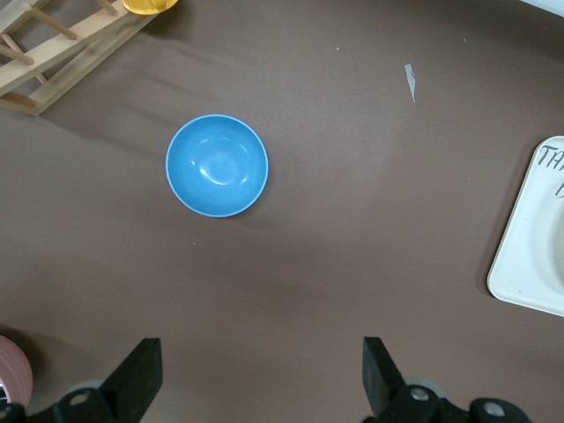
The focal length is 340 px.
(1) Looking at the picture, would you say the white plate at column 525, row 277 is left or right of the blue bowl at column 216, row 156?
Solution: right
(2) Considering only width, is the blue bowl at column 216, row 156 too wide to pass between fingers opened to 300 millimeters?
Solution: nope
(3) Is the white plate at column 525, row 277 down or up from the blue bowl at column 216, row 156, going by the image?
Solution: down
